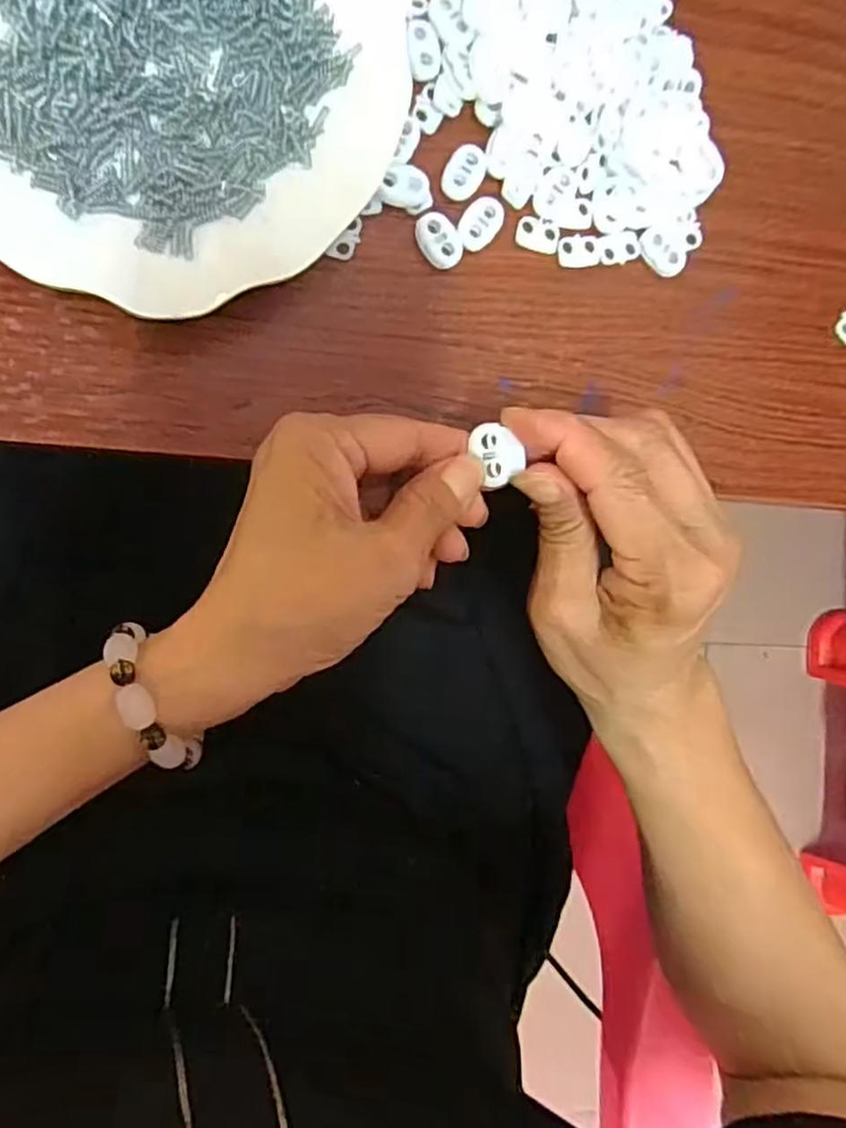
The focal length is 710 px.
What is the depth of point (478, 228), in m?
0.286
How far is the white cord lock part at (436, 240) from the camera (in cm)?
28.6
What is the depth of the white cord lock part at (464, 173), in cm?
28.6
